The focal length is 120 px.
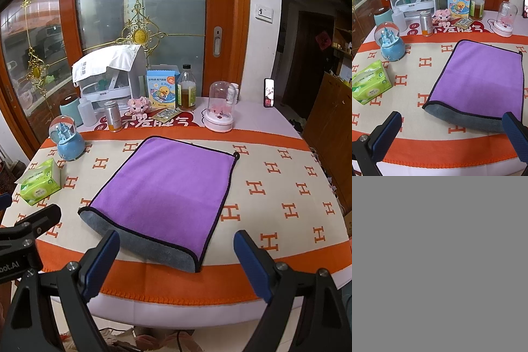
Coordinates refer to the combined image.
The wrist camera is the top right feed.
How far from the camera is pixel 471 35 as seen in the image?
503 mm

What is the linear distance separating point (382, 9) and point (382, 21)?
0.232ft

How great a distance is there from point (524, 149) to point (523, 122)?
30.9 cm

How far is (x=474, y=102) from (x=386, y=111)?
27.4cm

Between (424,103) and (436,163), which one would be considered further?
(424,103)

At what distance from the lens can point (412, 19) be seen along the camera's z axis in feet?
2.027

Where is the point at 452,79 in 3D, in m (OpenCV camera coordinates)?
(0.040, -0.026, 0.383)

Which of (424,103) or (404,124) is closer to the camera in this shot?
(404,124)

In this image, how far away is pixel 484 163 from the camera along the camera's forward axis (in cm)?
25.5

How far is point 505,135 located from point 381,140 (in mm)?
322

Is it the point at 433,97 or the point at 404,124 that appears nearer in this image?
the point at 404,124

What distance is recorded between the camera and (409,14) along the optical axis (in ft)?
1.952

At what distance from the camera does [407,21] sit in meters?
0.619

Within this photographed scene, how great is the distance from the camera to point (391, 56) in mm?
421

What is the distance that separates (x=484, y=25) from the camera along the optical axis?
1.803ft

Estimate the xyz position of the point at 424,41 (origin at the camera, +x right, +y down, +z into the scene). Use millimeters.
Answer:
(-72, -203, 499)

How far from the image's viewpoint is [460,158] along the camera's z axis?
0.269 m

